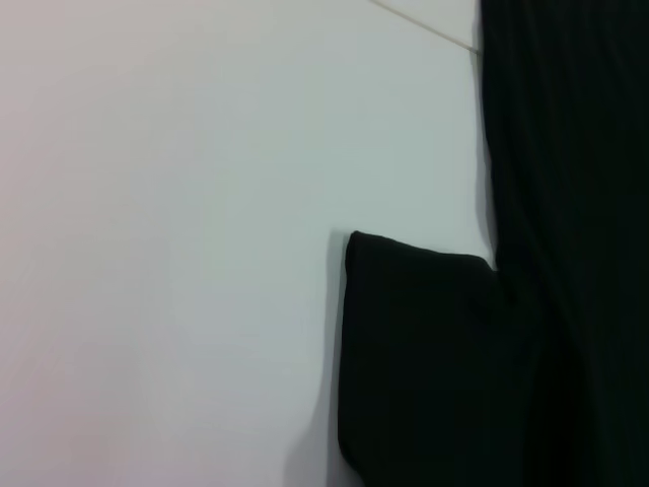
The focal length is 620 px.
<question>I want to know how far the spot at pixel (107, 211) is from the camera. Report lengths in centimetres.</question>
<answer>I'd say 21.2 cm.</answer>
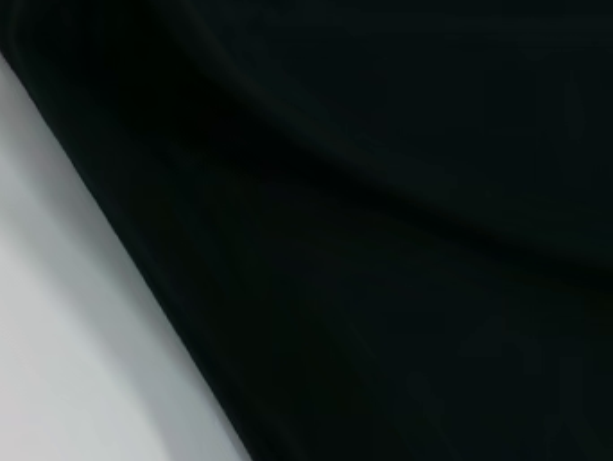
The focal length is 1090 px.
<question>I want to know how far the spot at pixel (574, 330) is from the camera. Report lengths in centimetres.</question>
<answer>I'd say 26.0 cm.</answer>
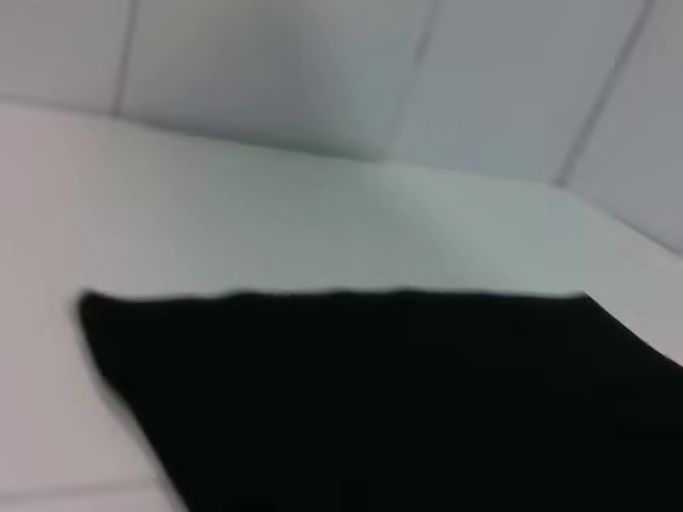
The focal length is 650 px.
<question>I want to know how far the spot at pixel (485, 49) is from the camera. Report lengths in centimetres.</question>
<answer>I'd say 87.0 cm.</answer>
